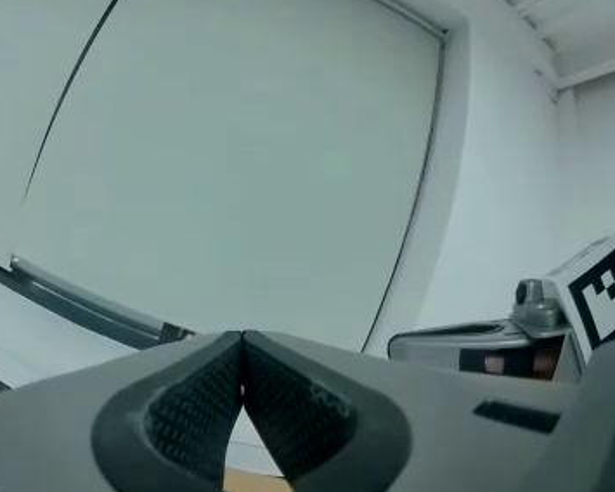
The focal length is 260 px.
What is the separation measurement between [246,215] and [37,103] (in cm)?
111.9

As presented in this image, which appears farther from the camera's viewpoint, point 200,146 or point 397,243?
point 397,243

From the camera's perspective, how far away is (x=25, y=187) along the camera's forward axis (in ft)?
2.290

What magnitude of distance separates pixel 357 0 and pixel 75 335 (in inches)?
87.85

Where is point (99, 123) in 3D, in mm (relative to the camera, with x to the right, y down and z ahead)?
(-843, -498, 784)

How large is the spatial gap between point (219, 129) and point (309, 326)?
96.0 centimetres

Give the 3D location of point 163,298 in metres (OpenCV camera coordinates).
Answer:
(-0.579, 0.236, 0.973)

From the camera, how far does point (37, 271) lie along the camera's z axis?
92.6 cm

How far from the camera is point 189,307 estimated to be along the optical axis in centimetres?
101.5

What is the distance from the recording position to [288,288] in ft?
3.787

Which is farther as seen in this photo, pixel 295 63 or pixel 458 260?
pixel 458 260

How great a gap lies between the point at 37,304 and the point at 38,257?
0.292m

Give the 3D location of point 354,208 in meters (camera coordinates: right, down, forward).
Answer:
(0.216, -0.167, 1.216)

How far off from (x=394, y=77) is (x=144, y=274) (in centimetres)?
153.8

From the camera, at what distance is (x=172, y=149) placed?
907 millimetres

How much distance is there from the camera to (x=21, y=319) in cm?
71.3

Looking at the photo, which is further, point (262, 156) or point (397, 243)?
point (397, 243)

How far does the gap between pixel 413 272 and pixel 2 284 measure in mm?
2031

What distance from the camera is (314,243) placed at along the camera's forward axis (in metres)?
1.169

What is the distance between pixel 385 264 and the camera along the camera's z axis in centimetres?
131.6

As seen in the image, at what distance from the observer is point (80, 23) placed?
0.653m
